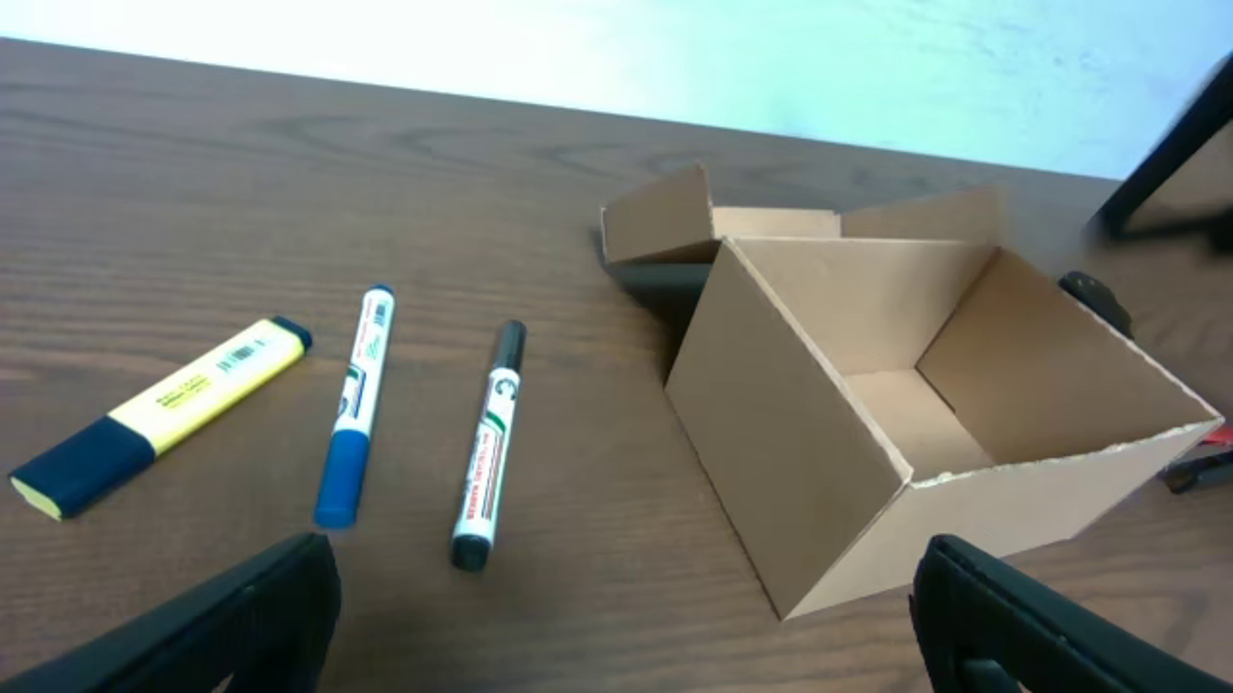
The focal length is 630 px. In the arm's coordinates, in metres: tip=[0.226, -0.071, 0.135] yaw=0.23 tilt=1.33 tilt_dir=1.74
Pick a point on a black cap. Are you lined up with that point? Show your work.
Black cap: pixel (469, 549)
Spot straight below the gripper: below the image
Error right in the image ~ -0.024 m
Error up in the image ~ 0.080 m
Image right, in the arm's axes = (cos(yaw), sin(yaw)) = (cos(0.23), sin(0.23)) = (0.974, 0.228)
Image up, in the arm's axes = (-sin(yaw), cos(yaw)) = (-0.228, 0.974)
Move = error right * image right + error up * image up = -0.024 * (0.974, 0.228) + 0.080 * (-0.228, 0.974) = (-0.042, 0.072) m
Target = tip + move = (0.226, -0.071) + (-0.042, 0.072) = (0.184, 0.001) m
Distance to move = sqrt((-0.042)**2 + 0.072**2) = 0.083 m
Lined up (within 0.02 m)? 0.083 >= 0.02, so no
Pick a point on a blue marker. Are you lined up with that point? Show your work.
Blue marker: pixel (361, 385)
Spot straight below the gripper: below the image
Error right in the image ~ -0.086 m
Error up in the image ~ 0.150 m
Image right, in the arm's axes = (cos(yaw), sin(yaw)) = (cos(0.23), sin(0.23)) = (0.974, 0.228)
Image up, in the arm's axes = (-sin(yaw), cos(yaw)) = (-0.228, 0.974)
Move = error right * image right + error up * image up = -0.086 * (0.974, 0.228) + 0.150 * (-0.228, 0.974) = (-0.118, 0.126) m
Target = tip + move = (0.226, -0.071) + (-0.118, 0.126) = (0.108, 0.055) m
Distance to move = sqrt((-0.118)**2 + 0.126**2) = 0.173 m
Lined up (within 0.02 m)? 0.173 >= 0.02, so no
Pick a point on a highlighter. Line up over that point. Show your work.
Highlighter: pixel (118, 445)
Spot straight below the gripper: below the image
Error right in the image ~ -0.159 m
Error up in the image ~ 0.101 m
Image right, in the arm's axes = (cos(yaw), sin(yaw)) = (cos(0.23), sin(0.23)) = (0.974, 0.228)
Image up, in the arm's axes = (-sin(yaw), cos(yaw)) = (-0.228, 0.974)
Move = error right * image right + error up * image up = -0.159 * (0.974, 0.228) + 0.101 * (-0.228, 0.974) = (-0.178, 0.062) m
Target = tip + move = (0.226, -0.071) + (-0.178, 0.062) = (0.048, -0.009) m
Distance to move = sqrt((-0.178)**2 + 0.062**2) = 0.188 m
Lined up to begin with (within 0.02 m)? 0.188 >= 0.02, so no
